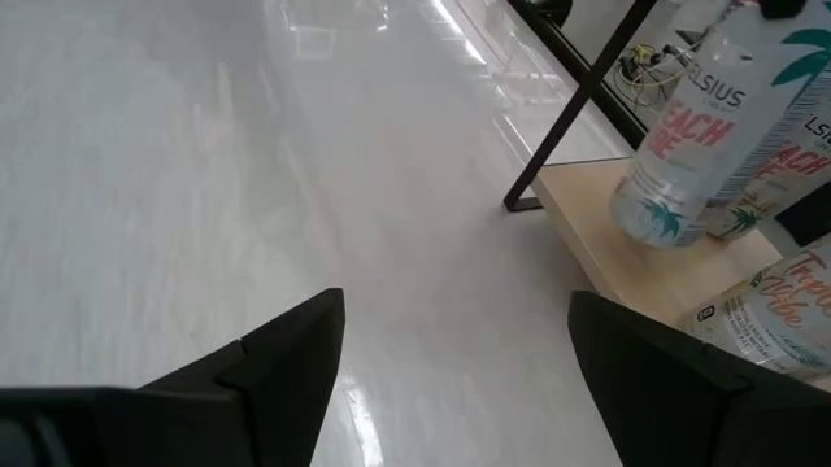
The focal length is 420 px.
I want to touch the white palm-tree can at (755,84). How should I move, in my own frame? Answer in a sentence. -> Head 0.147 metres right, 0.053 metres up and 0.113 metres forward.
